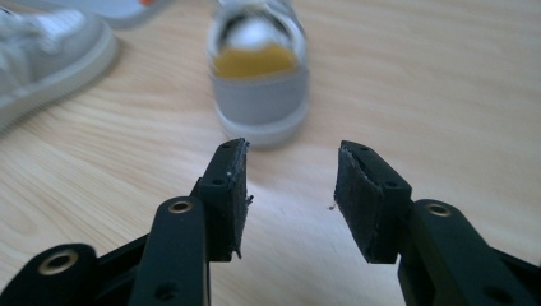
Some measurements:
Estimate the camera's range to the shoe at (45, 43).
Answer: Approximately 19.3 cm.
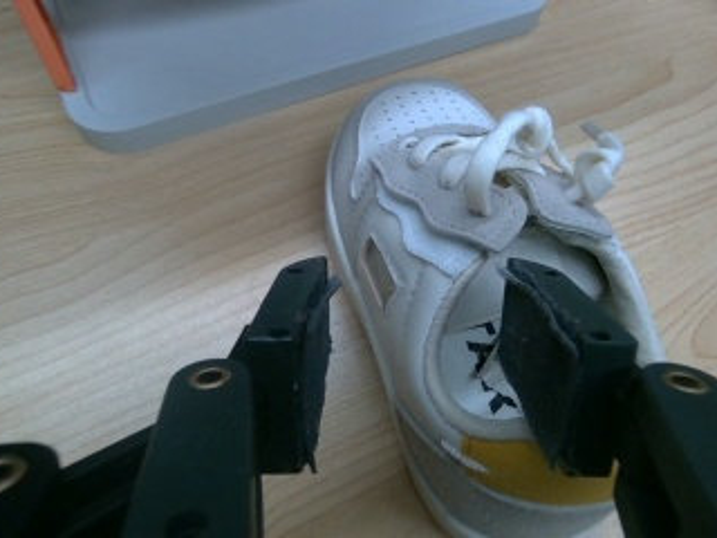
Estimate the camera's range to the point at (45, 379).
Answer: Approximately 15.8 cm.
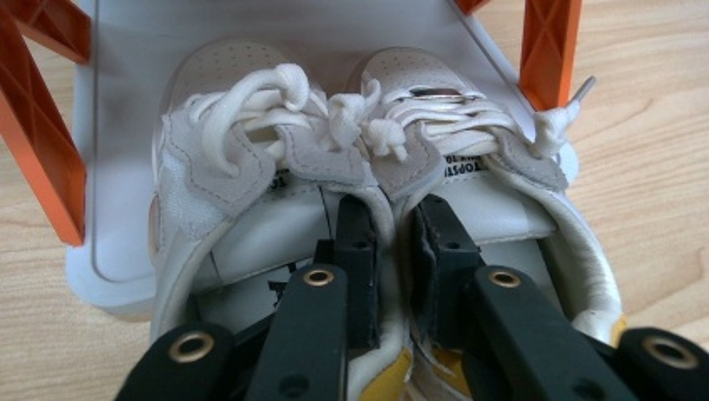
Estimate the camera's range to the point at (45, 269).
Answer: Approximately 15.1 cm.
